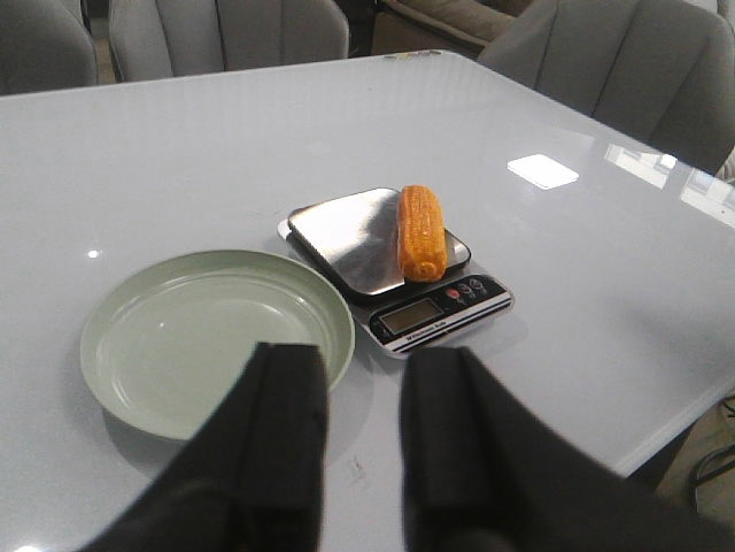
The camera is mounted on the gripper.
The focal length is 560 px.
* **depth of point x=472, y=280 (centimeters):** 52.1
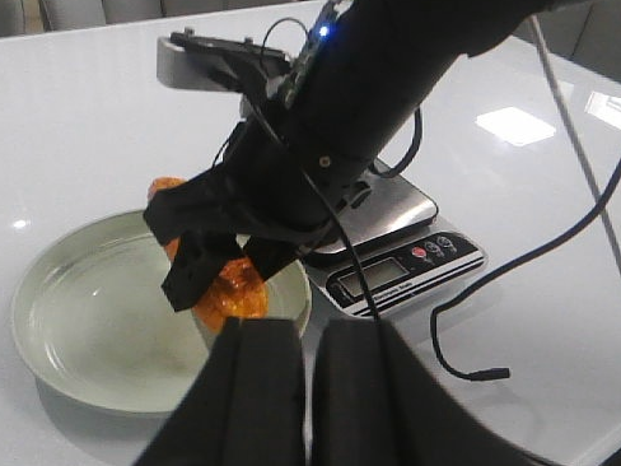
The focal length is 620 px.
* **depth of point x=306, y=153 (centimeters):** 31.0
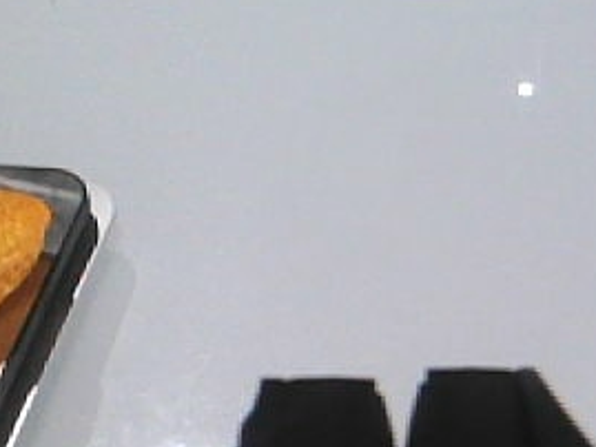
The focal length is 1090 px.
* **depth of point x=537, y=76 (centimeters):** 55.1
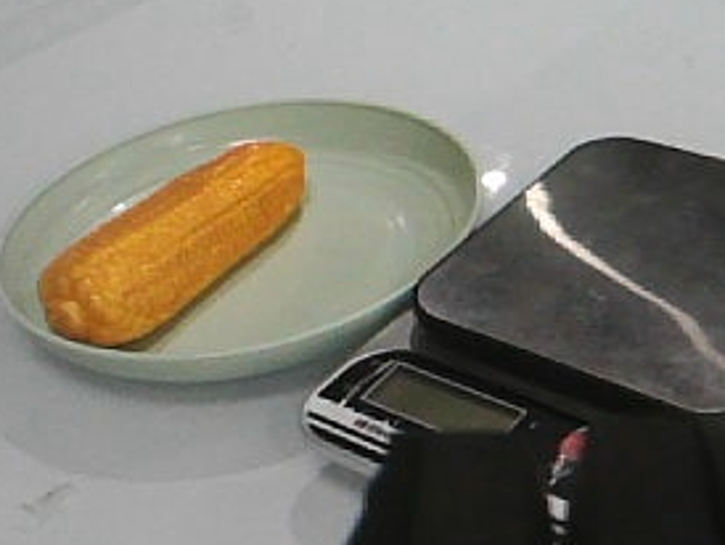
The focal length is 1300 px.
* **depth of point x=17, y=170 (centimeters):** 67.6
